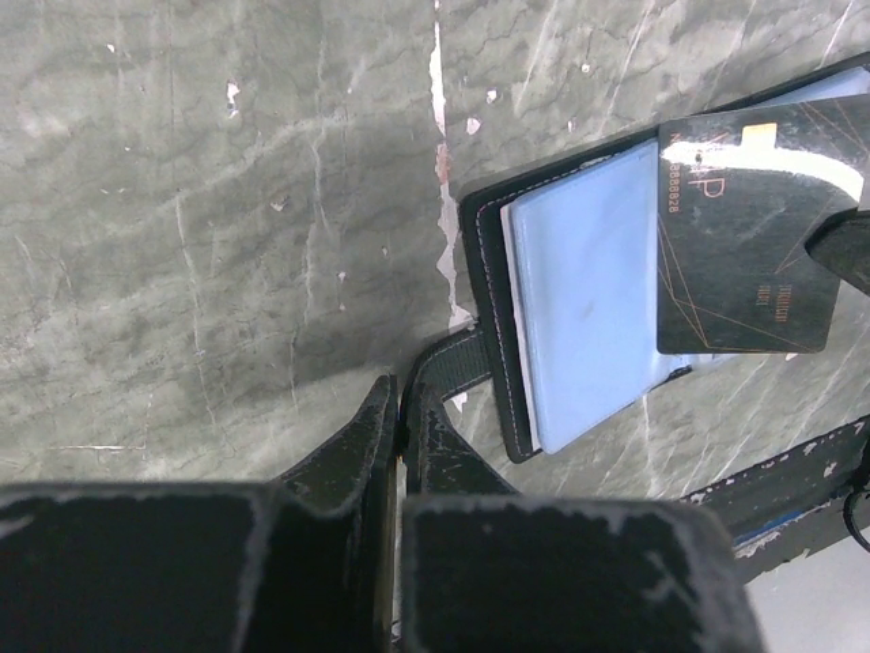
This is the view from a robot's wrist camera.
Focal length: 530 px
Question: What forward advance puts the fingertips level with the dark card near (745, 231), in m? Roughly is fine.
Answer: It's 0.05 meters.

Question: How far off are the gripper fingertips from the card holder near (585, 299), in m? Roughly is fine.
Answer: 0.06 meters.

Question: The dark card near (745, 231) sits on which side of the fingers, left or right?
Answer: Pretty sure it's right.

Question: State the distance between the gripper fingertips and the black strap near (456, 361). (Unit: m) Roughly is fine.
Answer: Estimated at 0.02 meters.

